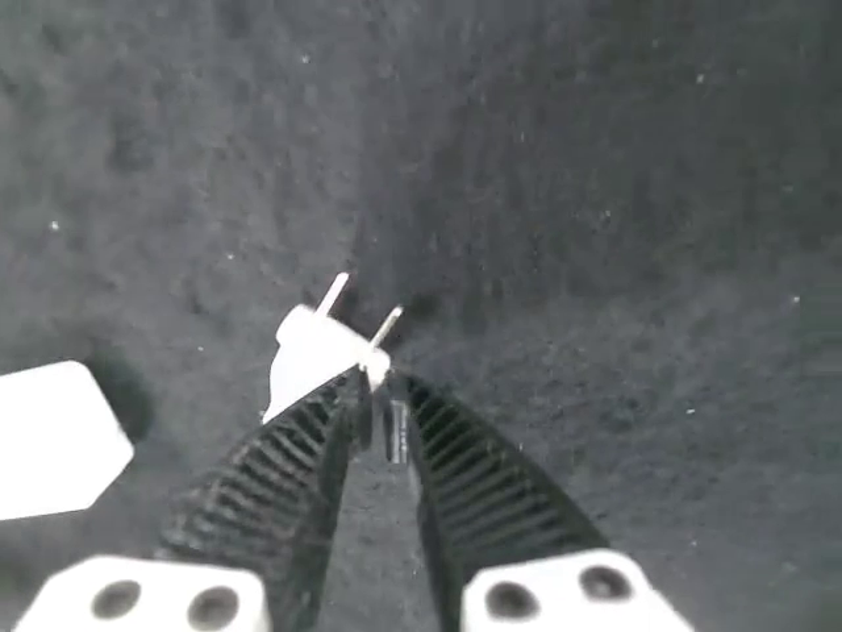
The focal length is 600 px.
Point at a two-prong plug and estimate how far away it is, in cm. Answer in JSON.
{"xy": [313, 345], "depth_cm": 13.0}
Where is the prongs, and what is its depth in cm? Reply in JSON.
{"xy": [334, 292], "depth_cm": 12.7}
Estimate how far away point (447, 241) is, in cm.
12.0
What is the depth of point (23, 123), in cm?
11.8
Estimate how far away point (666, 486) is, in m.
0.142
